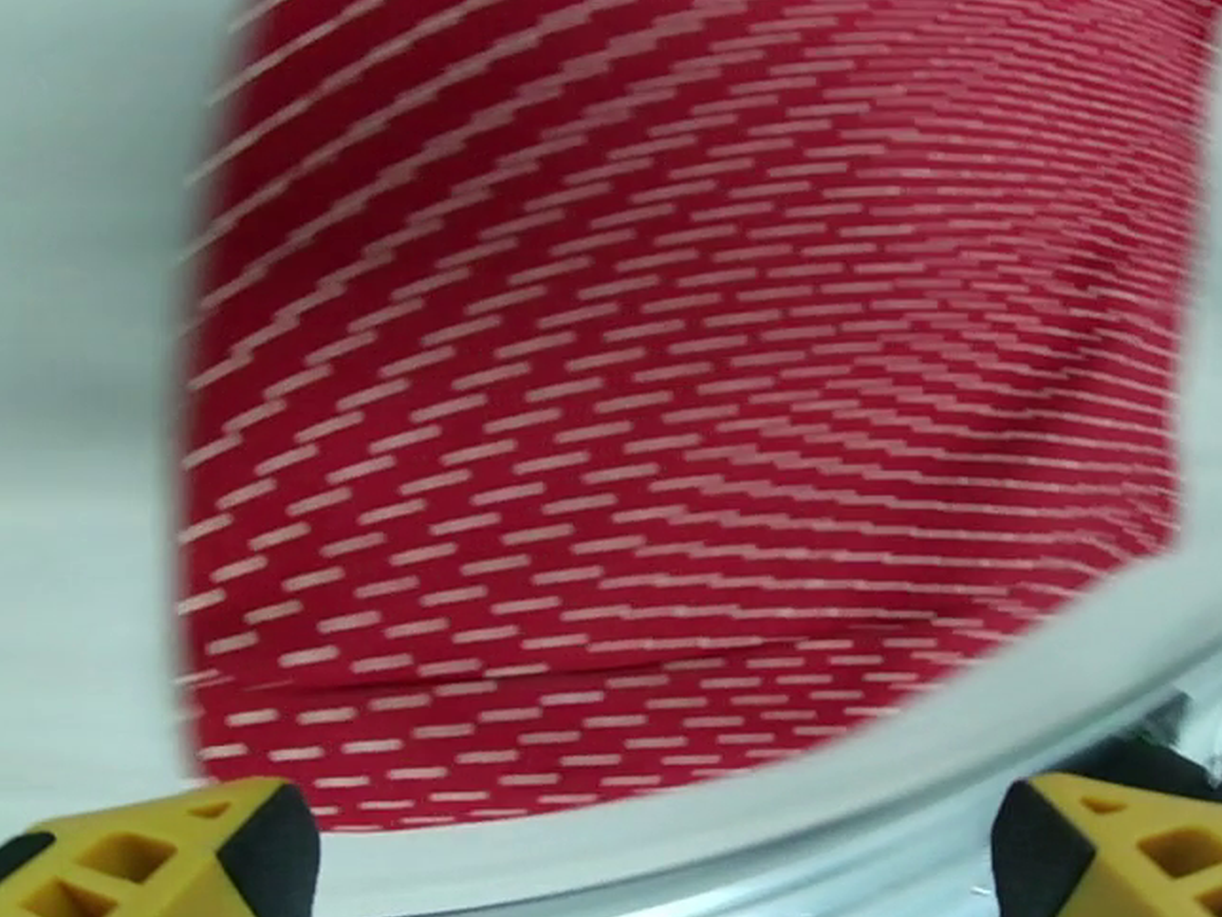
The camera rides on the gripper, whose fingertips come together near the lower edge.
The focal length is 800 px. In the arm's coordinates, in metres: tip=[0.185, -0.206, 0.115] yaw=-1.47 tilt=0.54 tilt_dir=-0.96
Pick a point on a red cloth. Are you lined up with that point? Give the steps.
Red cloth: at (699, 378)
Going straight down, the gripper lands at: (421, 584)
Offset right in the picture ≈ 0.074 m
Offset up in the picture ≈ 0.044 m
Picture right, in the arm's axes = (cos(yaw), sin(yaw)) = (cos(-1.47), sin(-1.47)) = (0.101, -0.995)
Picture up, in the arm's axes = (-sin(yaw), cos(yaw)) = (0.995, 0.101)
Move = offset right × picture right + offset up × picture up = 0.074 × (0.101, -0.995) + 0.044 × (0.995, 0.101) = (0.051, -0.069) m
Target = tip + move = (0.185, -0.206) + (0.051, -0.069) = (0.236, -0.275) m
Length of the move = √(0.051² + (-0.069)²) = 0.086 m
Lined up (within 0.02 m)? 0.086 ≥ 0.02, so no
